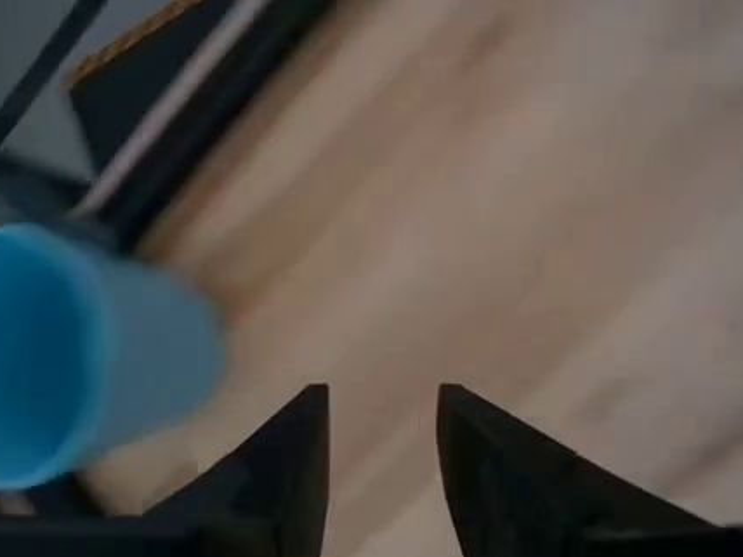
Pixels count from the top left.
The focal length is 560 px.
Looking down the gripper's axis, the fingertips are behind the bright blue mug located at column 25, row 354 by 93 mm.
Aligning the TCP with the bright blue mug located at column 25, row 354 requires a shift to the left.
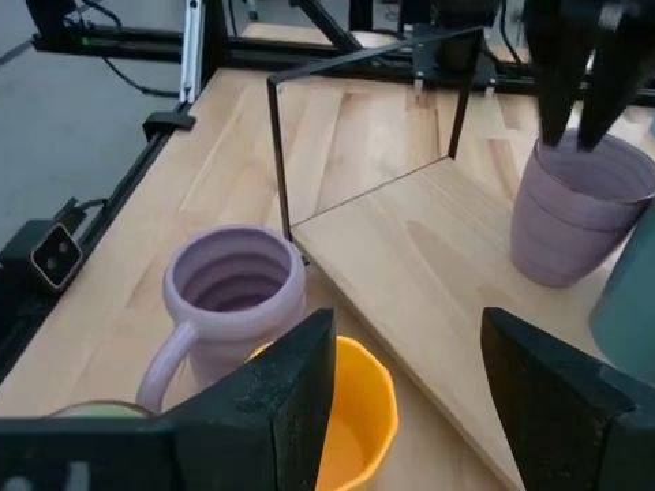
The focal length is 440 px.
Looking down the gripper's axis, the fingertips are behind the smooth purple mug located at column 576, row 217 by 186 mm.
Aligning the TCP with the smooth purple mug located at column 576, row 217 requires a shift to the right.
